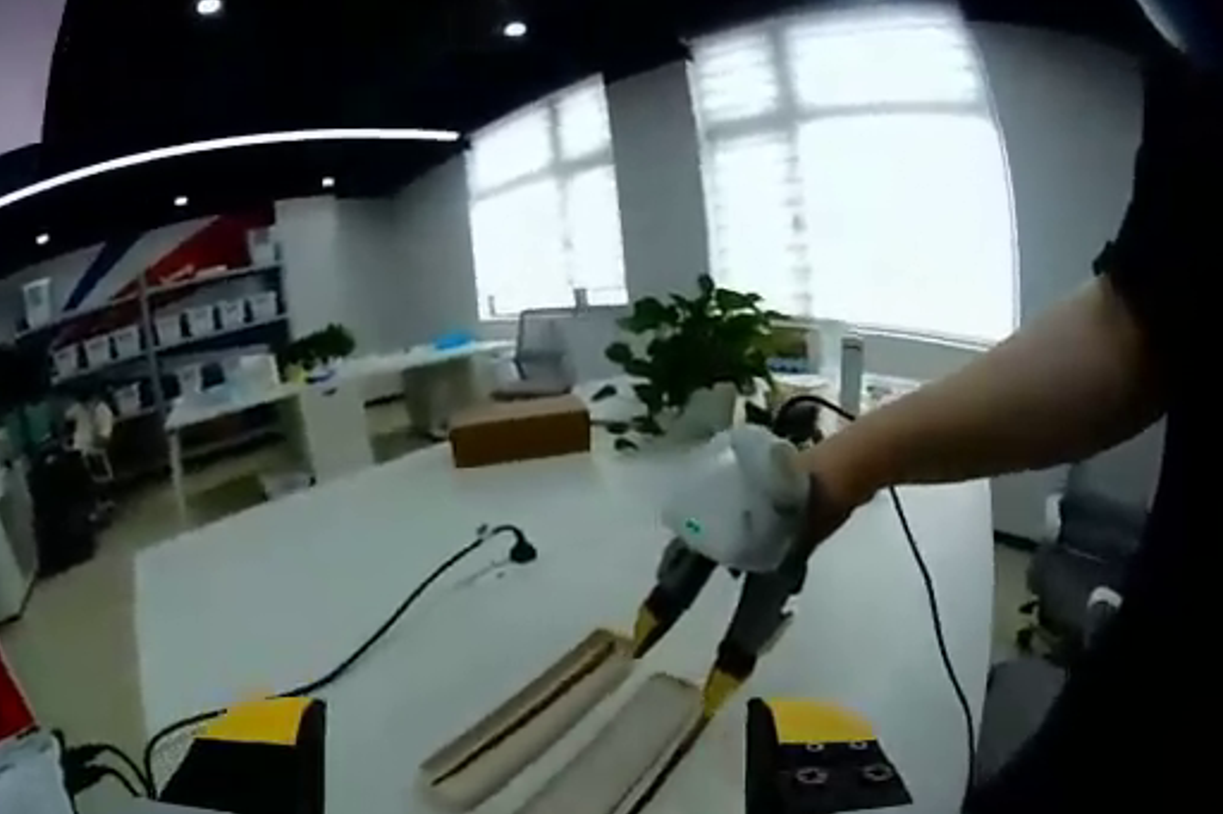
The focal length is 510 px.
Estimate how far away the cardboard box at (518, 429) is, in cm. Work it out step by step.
True size: about 30.1 cm
Edges: (450, 438), (589, 421)
Size in the image = sqrt((589 - 450)^2 + (438 - 421)^2) = 140 px
Depth = focal length * true size / size in the image = 510 * 30.1 / 140 = 109.7 cm
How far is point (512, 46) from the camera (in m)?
2.635
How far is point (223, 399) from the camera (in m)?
2.599
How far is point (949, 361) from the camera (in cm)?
176.6
